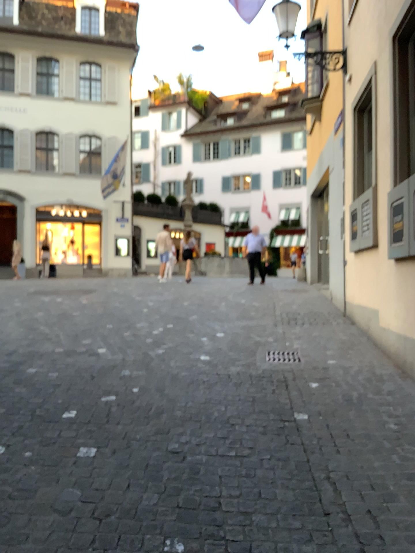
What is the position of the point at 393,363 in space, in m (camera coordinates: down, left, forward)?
(0.93, -1.88, 4.68)

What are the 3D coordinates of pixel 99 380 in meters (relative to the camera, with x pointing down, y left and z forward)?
(0.94, 0.92, 3.98)

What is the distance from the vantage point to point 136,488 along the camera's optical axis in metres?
2.41

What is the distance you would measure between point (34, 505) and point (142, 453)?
689 mm

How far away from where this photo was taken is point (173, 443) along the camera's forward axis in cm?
292

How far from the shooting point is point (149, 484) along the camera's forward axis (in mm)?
2451

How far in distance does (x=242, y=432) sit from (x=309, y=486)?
701 millimetres

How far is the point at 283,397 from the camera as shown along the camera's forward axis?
380 centimetres

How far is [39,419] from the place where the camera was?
3193mm

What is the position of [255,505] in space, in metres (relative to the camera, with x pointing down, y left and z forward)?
(1.17, -0.24, 2.31)

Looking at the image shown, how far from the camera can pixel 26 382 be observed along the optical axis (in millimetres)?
3885

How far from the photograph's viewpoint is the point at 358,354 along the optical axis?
16.4 ft

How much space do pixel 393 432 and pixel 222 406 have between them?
3.98ft

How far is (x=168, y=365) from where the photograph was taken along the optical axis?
4.48 m

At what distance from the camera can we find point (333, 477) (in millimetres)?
2586
